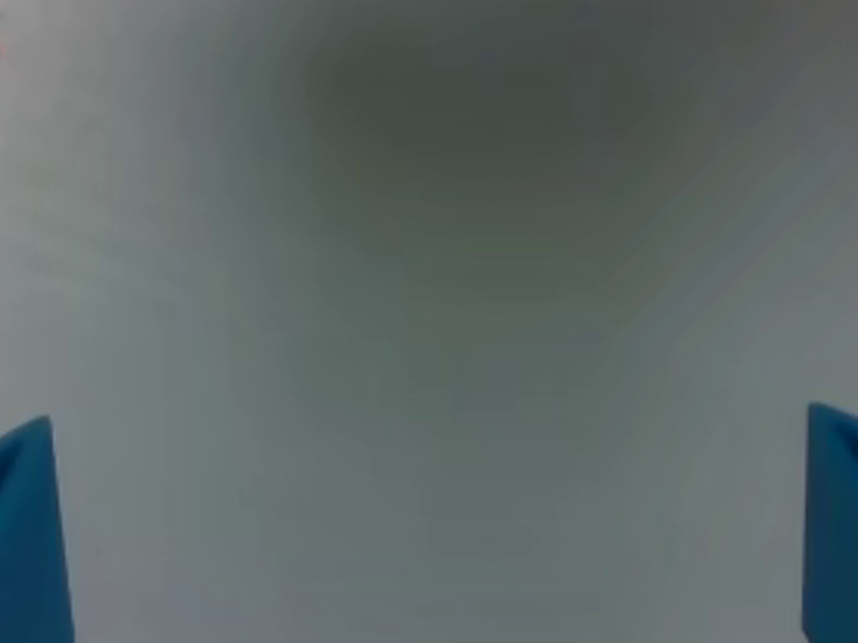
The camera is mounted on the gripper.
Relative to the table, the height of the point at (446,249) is 0.0 cm.
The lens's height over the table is 33.1 cm.
